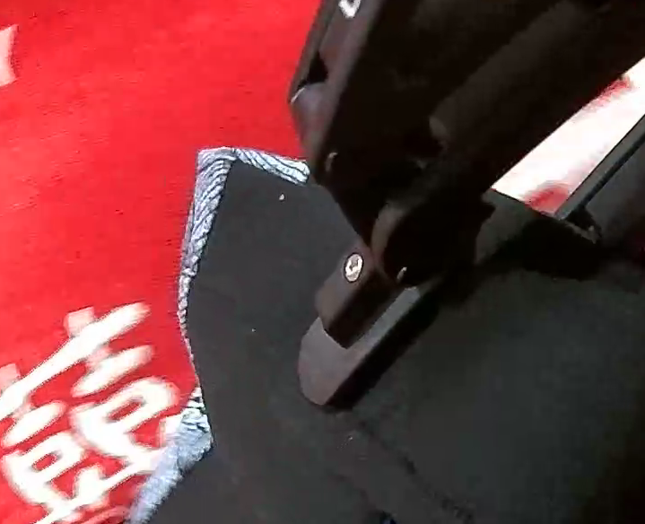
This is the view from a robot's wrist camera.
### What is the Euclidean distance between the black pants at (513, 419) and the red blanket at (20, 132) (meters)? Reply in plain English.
0.313 m or so.

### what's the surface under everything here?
red cloth with white lettering

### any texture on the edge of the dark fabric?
Yes, the edge has a blue-grey and white streaked, ribbed-looking trim.

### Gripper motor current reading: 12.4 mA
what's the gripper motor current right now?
The gripper motor current is 12.4 mA.

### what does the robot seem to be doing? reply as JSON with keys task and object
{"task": "handling or folding fabric", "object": "black cloth item"}

